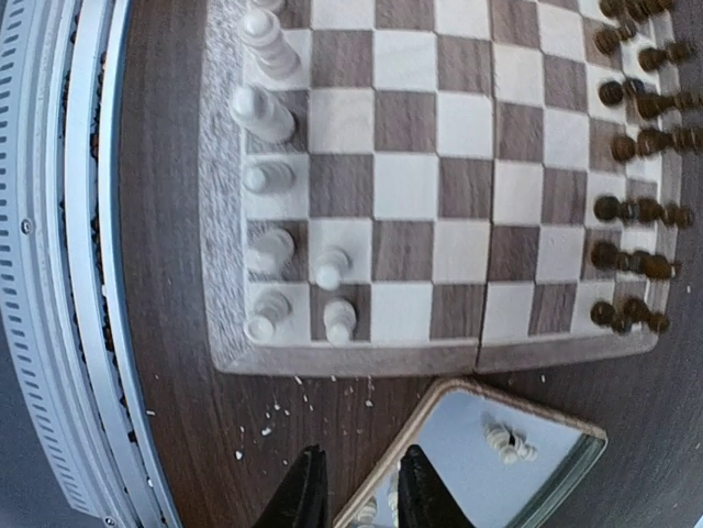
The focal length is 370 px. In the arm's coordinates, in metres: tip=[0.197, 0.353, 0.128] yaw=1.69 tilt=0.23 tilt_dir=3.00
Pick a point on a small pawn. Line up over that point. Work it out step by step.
Small pawn: pixel (341, 314)
Spot straight below the gripper: (350, 336)
Gap right in the picture ≈ -0.004 m
Gap up in the picture ≈ 0.015 m
Picture right, in the arm's axes = (cos(yaw), sin(yaw)) = (cos(1.69), sin(1.69)) = (-0.119, 0.993)
Picture up, in the arm's axes = (-sin(yaw), cos(yaw)) = (-0.993, -0.119)
Move = gap right * picture right + gap up * picture up = -0.004 * (-0.119, 0.993) + 0.015 * (-0.993, -0.119) = (-0.014, -0.006) m
Target = tip + move = (0.197, 0.353) + (-0.014, -0.006) = (0.183, 0.347) m
Distance to move = sqrt((-0.014)^2 + (-0.006)^2) = 0.015 m
Lined up before the move (within 0.02 m)? 0.015 < 0.02, so yes
